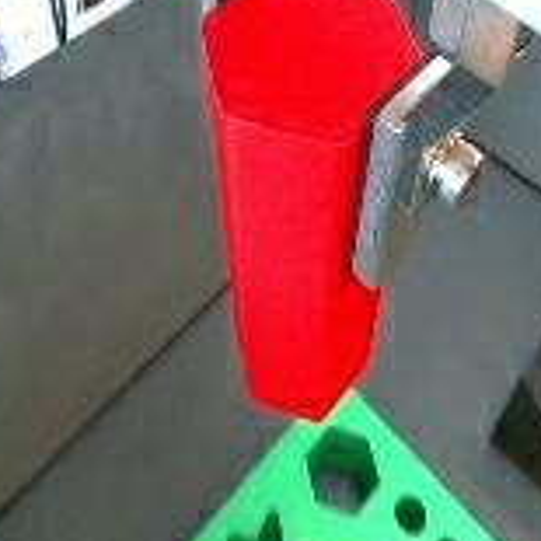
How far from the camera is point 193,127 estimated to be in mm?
510

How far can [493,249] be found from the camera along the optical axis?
569 millimetres

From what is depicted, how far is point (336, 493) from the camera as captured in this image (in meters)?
0.433

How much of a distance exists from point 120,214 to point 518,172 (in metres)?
0.443

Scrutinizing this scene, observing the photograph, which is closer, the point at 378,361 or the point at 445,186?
the point at 445,186

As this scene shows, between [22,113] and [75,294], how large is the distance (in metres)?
0.114

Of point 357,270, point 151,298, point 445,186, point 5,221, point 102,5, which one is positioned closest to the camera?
point 445,186

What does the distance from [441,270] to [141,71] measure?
0.322 metres

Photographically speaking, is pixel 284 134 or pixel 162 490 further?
pixel 162 490

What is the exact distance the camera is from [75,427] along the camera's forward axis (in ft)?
1.483

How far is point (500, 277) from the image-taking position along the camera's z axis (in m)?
0.550

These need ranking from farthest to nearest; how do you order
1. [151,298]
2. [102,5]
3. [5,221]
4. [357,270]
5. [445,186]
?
[102,5] → [151,298] → [5,221] → [357,270] → [445,186]

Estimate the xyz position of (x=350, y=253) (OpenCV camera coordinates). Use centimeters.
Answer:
(2.0, -0.3, 13.3)

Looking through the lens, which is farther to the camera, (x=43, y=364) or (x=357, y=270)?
(x=43, y=364)

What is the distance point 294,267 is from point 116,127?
370 mm

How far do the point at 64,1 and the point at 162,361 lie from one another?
0.993 feet

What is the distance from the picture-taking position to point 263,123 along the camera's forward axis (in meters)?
0.113

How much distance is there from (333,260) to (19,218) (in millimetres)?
362

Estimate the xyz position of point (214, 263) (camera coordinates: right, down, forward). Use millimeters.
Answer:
(-54, -5, 529)

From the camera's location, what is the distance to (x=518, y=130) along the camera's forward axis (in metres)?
0.662

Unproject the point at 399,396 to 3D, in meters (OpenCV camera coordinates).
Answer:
(0.114, 0.083, 0.480)

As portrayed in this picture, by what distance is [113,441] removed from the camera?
0.456 m

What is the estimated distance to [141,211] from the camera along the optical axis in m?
0.483
